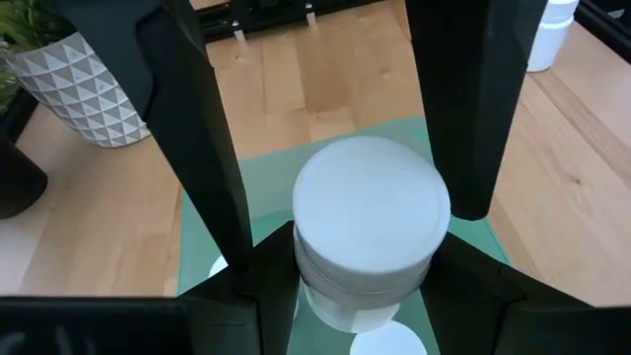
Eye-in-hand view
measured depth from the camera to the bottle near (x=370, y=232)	2.9 inches
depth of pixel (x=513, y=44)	3.0 inches
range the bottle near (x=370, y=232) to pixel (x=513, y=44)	2.2 inches
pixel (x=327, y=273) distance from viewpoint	3.0 inches
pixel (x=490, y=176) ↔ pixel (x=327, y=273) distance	2.0 inches
